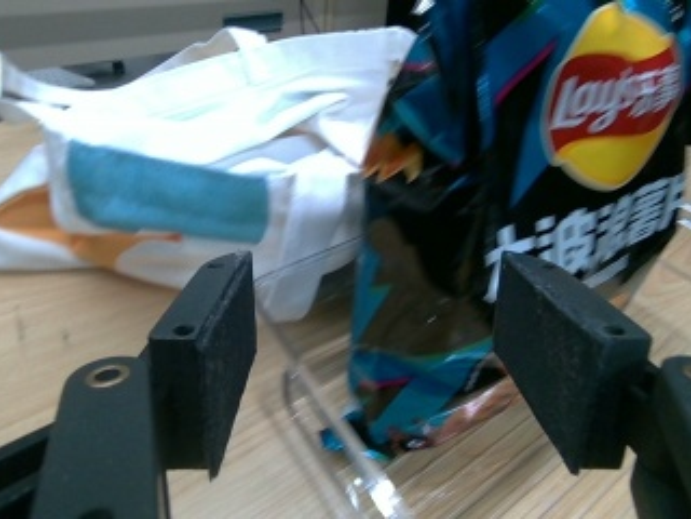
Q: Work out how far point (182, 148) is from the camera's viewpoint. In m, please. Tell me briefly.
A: In camera coordinates, point (182, 148) has a depth of 0.360m.
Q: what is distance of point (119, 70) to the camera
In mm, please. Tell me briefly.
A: Point (119, 70) appears at a camera distance of 1908mm.
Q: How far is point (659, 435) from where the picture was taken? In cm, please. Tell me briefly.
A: Point (659, 435) has a depth from the camera of 6.4cm.
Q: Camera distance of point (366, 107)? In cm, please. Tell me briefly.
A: The depth of point (366, 107) is 42.8cm.
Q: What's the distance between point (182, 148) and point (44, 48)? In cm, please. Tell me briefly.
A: Taking depth into account, point (182, 148) and point (44, 48) are 115.9cm apart.
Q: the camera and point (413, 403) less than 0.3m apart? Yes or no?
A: yes
